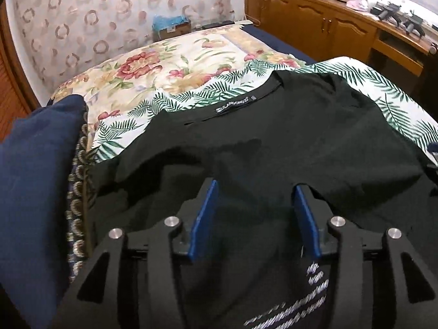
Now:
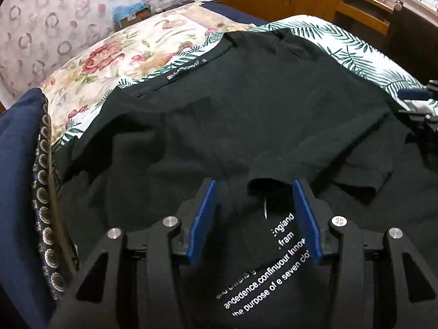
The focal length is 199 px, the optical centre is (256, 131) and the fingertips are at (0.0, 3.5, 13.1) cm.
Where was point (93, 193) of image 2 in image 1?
[134, 215]
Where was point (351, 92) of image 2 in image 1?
[385, 143]
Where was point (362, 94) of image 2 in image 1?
[395, 145]
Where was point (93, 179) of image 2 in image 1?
[134, 202]
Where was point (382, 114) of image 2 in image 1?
[411, 167]
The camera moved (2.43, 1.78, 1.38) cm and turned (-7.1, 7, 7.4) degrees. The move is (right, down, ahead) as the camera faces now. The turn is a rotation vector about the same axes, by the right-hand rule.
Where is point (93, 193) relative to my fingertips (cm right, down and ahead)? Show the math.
In image 1: (134, 215)
Lens distortion: too large to triangulate
Depth ≈ 12.6 cm
Right of the camera ≈ -14.6 cm
Down from the camera ≈ 5.5 cm
From the fingertips = (right, down, depth) - fingertips = (-14.6, 5.5, 12.6) - (0.0, 3.5, 13.1) = (-14.6, 2.0, -0.5) cm
Between the fingers? no
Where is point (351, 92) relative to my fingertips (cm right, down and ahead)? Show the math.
In image 1: (385, 143)
Lens distortion: too large to triangulate
Depth ≈ 22.7 cm
Right of the camera ≈ 11.9 cm
Down from the camera ≈ -4.9 cm
From the fingertips = (right, down, depth) - fingertips = (11.9, -4.9, 22.7) - (0.0, 3.5, 13.1) = (11.9, -8.4, 9.6) cm
Between the fingers? no
